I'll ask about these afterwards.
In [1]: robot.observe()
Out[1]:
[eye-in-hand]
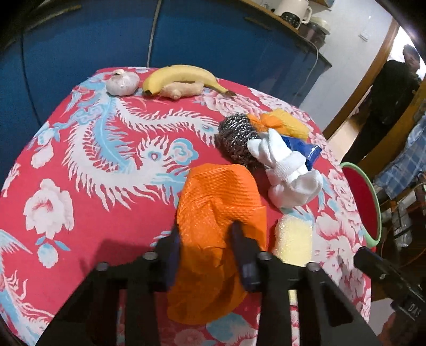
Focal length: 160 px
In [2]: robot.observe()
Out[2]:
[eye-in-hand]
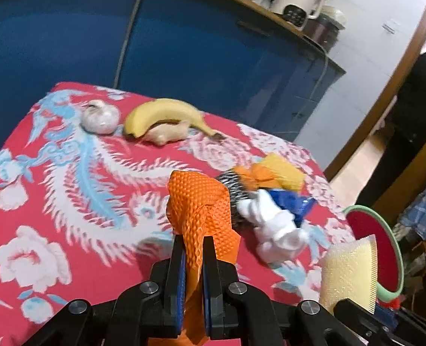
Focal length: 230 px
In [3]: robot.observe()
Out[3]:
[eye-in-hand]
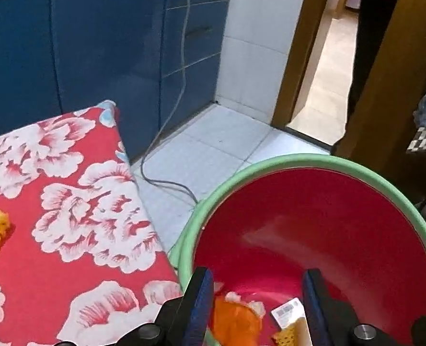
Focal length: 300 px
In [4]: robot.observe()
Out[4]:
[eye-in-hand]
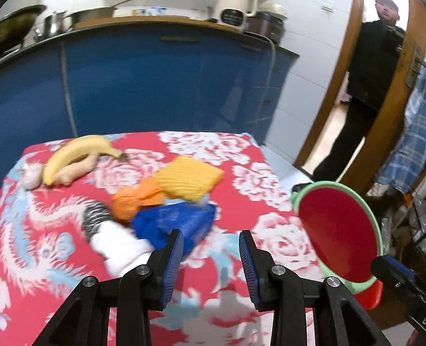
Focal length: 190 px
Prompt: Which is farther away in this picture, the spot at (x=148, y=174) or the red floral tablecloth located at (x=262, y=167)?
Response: The red floral tablecloth located at (x=262, y=167)

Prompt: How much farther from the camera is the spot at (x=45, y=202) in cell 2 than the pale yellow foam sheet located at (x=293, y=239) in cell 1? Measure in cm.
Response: 5.7 cm

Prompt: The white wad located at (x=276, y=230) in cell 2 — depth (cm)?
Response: 22.1 cm

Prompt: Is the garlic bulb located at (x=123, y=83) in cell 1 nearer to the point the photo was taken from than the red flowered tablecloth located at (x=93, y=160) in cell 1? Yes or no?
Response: No

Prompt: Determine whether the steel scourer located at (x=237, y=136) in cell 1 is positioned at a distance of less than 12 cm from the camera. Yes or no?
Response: No

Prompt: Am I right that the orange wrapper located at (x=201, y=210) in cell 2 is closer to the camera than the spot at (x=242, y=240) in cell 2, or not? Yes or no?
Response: Yes

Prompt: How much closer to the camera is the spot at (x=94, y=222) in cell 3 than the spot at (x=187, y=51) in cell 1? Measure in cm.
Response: 19.0 cm

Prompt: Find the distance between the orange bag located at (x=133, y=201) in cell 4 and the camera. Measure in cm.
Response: 20.4 cm

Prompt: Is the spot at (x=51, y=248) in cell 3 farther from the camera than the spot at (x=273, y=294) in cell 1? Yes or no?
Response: Yes

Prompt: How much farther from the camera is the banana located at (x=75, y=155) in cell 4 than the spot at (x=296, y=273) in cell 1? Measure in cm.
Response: 19.1 cm

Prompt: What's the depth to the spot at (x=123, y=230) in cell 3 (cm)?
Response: 20.0 cm

